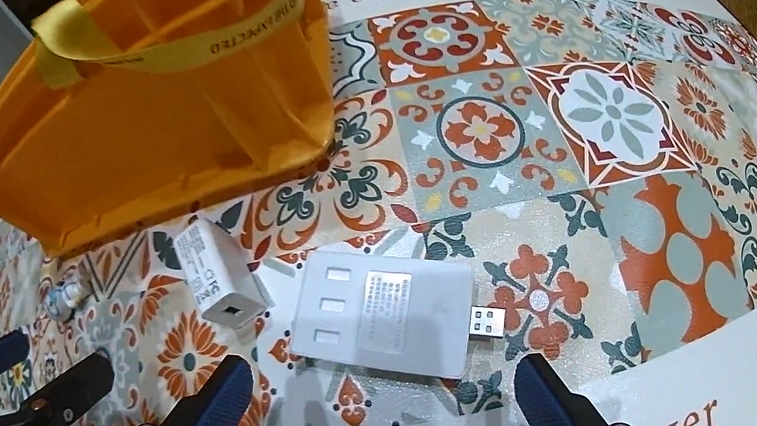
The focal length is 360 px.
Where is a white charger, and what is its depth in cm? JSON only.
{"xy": [385, 313], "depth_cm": 14.7}
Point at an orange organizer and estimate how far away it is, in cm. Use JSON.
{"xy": [166, 90], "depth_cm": 12.7}
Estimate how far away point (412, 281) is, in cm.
14.9
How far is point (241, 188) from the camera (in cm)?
20.7
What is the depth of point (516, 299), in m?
0.154
